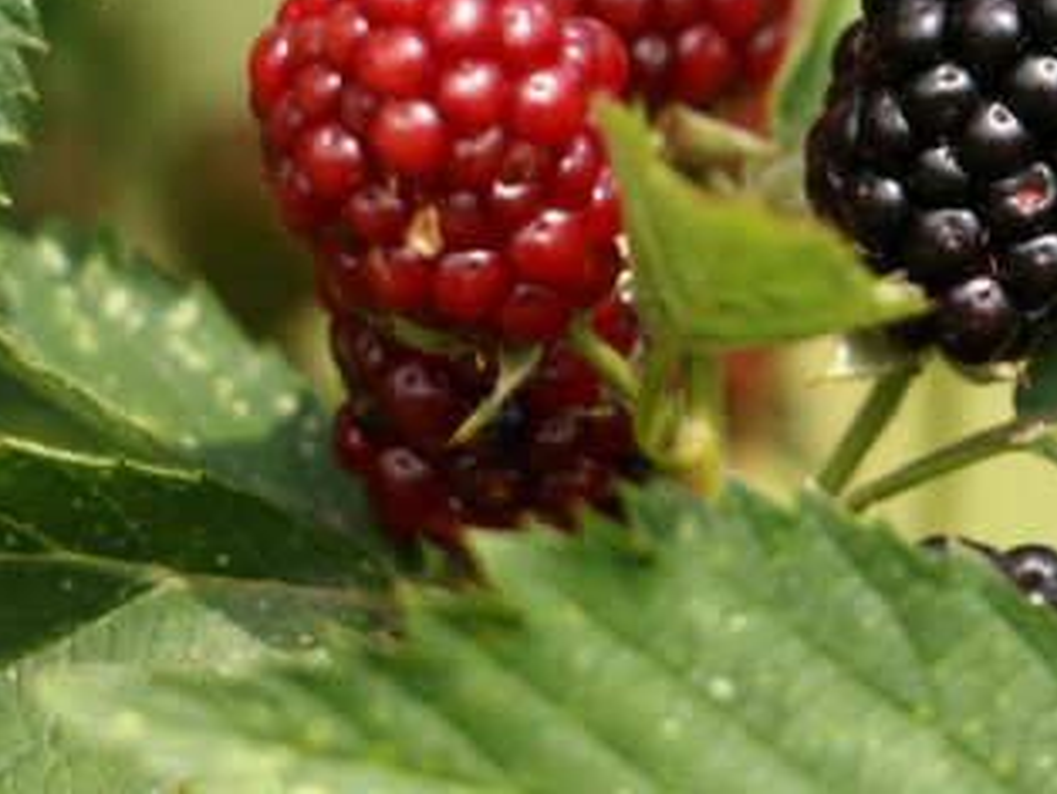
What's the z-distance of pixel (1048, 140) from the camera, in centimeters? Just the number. 23.2
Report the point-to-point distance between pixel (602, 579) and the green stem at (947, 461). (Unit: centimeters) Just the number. 3.4
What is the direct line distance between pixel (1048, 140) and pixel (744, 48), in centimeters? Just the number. 3.4
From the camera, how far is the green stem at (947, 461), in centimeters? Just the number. 24.1
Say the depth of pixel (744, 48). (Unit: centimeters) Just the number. 26.1
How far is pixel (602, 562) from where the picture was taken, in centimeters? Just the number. 21.0
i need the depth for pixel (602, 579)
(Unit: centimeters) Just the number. 21.0
